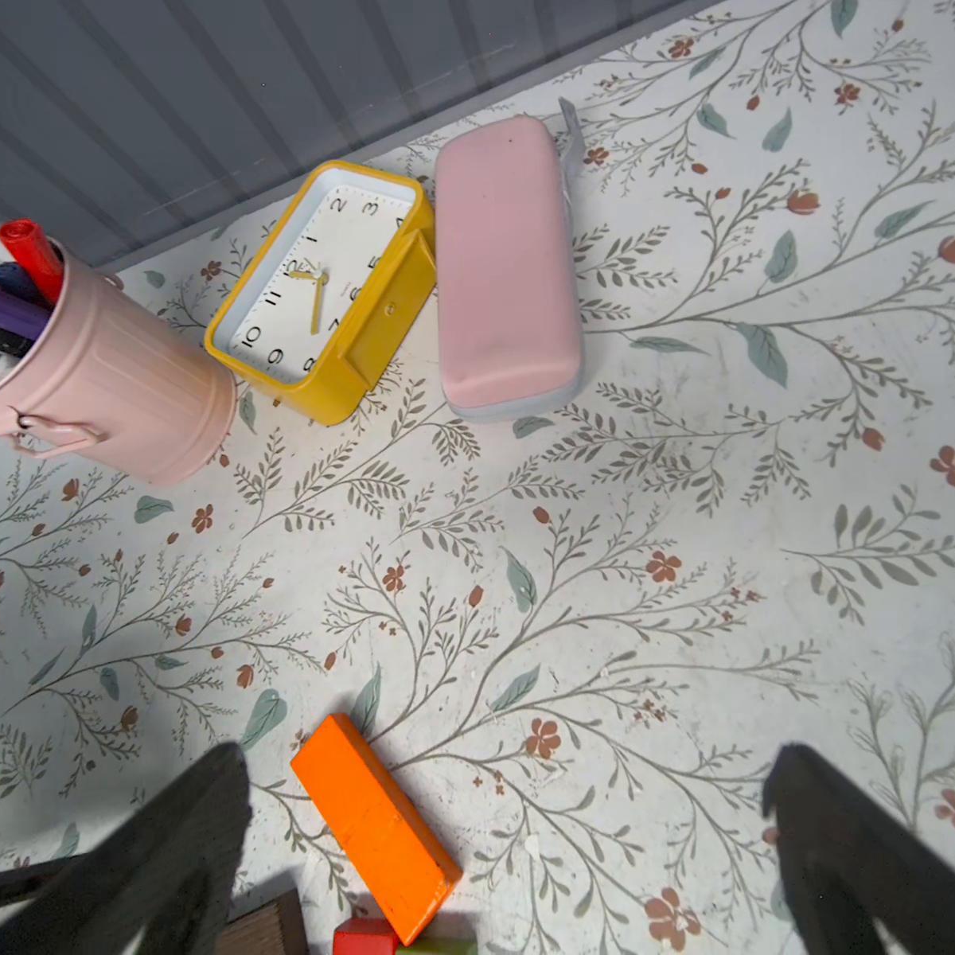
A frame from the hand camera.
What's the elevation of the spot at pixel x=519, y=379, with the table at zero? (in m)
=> ~0.038 meters.
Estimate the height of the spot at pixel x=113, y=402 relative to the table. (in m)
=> ~0.070 meters.
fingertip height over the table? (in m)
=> ~0.155 meters.
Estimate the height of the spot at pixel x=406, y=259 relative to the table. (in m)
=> ~0.036 meters.
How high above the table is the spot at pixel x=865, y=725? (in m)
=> ~0.000 meters.
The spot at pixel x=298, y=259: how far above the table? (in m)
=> ~0.030 meters.
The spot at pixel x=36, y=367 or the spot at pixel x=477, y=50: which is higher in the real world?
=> The spot at pixel x=36, y=367.
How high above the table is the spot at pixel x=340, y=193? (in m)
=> ~0.030 meters.
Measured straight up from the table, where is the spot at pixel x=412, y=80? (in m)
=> ~0.017 meters.
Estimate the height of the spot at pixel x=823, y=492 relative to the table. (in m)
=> ~0.000 meters.
